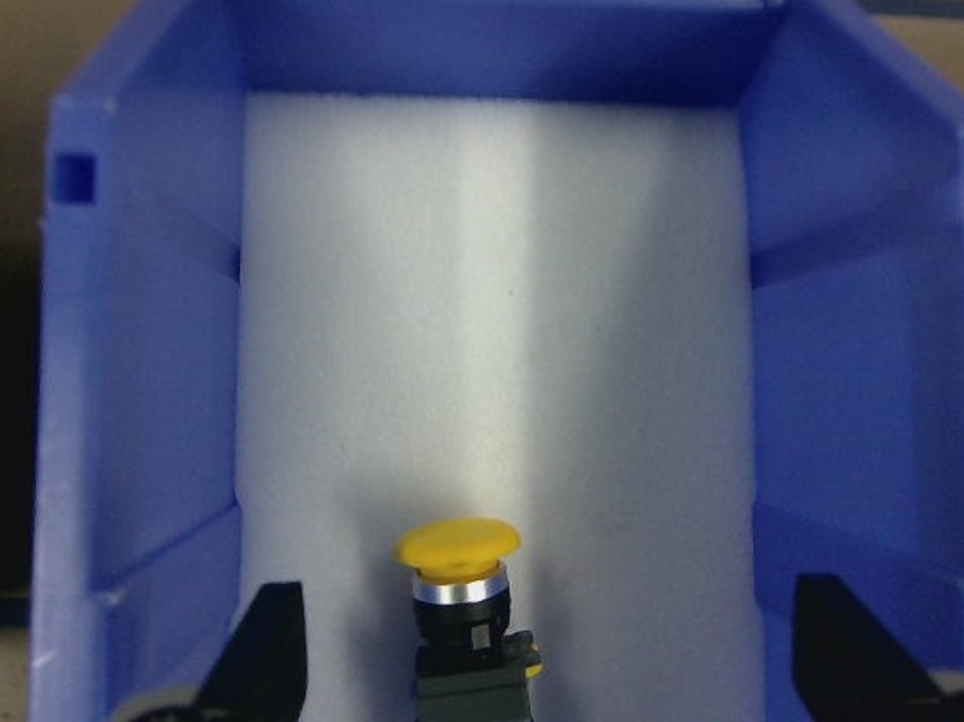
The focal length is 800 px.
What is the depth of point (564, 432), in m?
0.27
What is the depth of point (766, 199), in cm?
26.7
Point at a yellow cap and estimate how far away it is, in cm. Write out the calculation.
Location: (460, 550)
Edges: (398, 556), (518, 545)
Size in the image = √((518 - 398)² + (556 - 545)²) = 121 px
True size ≈ 3.6 cm
Distance = focal length × true size / size in the image = 800 × 3.6 / 121 = 23.8 cm
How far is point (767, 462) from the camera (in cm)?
26.5
